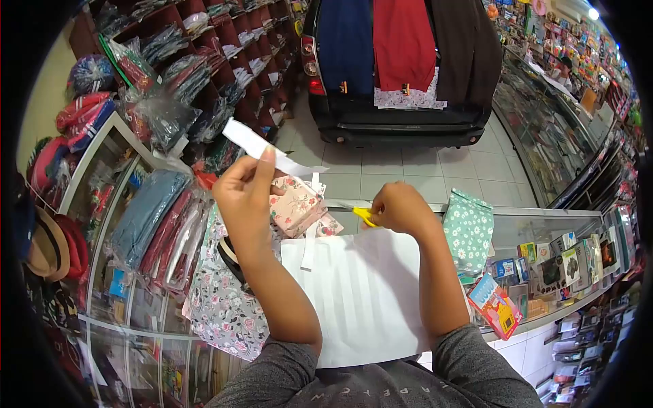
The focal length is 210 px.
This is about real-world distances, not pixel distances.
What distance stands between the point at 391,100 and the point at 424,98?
22.3 cm

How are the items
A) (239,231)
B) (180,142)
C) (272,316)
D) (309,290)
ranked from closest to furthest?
(239,231) < (272,316) < (309,290) < (180,142)

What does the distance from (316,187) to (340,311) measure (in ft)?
1.125

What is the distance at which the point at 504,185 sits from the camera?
1.644m

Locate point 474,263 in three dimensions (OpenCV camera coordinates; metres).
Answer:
(0.303, 0.136, 0.363)

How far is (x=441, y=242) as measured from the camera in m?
0.282

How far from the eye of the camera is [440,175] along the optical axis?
175.4 centimetres

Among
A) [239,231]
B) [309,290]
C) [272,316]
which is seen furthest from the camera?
[309,290]

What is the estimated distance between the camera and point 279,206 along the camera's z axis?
19.59 inches

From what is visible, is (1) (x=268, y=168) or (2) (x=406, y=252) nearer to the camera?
(1) (x=268, y=168)

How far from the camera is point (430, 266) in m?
0.292

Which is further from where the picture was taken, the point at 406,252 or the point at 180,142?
the point at 180,142

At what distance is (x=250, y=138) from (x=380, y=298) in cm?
40.7

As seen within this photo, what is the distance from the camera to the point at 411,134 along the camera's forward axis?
1412 mm

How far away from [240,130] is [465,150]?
7.315 feet

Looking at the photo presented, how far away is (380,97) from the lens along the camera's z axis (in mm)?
1197

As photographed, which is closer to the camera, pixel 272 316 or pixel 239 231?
pixel 239 231

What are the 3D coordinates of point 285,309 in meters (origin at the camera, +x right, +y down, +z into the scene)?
(-0.076, 0.171, 0.288)

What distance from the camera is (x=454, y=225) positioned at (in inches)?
16.33

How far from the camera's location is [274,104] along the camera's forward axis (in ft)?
6.328

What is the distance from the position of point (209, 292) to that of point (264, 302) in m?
0.304

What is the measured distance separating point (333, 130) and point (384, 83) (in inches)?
21.47

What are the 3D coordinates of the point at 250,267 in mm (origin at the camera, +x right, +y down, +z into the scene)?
(-109, 88, 248)
